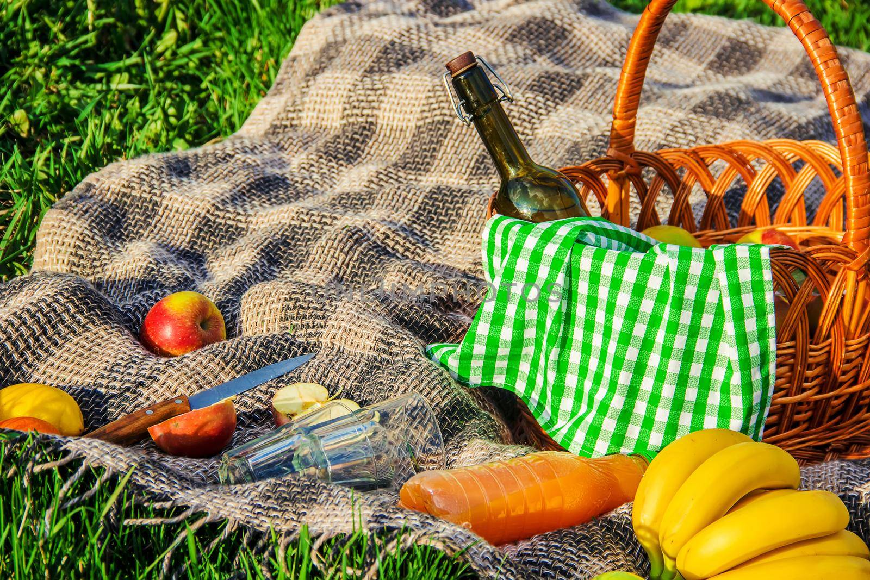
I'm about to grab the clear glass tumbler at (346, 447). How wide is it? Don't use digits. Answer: seven centimetres
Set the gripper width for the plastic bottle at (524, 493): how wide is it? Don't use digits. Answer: six centimetres
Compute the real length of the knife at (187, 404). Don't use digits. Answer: twenty-one centimetres
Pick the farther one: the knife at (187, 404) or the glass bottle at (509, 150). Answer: the glass bottle
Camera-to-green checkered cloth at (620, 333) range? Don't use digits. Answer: one hundred six centimetres
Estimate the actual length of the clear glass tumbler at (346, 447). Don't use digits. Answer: eighteen centimetres
